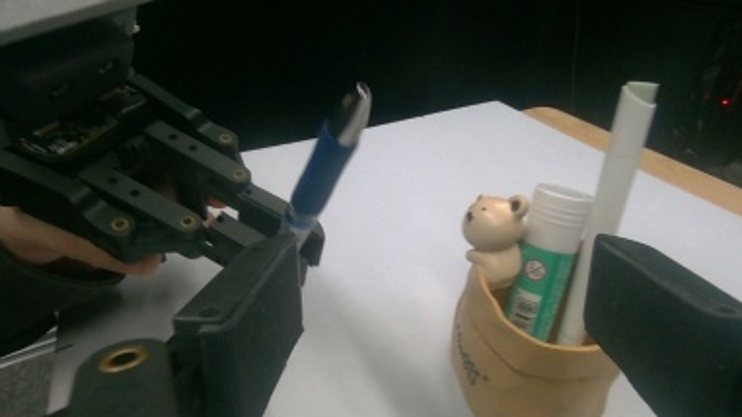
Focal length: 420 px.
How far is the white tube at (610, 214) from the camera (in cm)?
18.4
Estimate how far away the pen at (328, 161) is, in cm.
12.8
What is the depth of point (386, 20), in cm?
110.0
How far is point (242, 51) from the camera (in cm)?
95.7
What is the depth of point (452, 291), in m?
0.287
